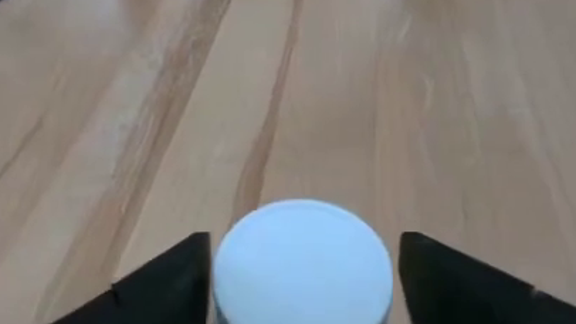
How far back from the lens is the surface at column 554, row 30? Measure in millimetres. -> Around 269 mm.
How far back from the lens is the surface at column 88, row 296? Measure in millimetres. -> Around 160 mm.
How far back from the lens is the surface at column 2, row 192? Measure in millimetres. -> Around 193 mm.
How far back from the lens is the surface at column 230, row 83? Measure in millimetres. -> Around 242 mm.
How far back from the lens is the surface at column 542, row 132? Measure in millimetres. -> Around 214 mm.
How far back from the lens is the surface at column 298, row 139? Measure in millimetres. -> Around 212 mm.
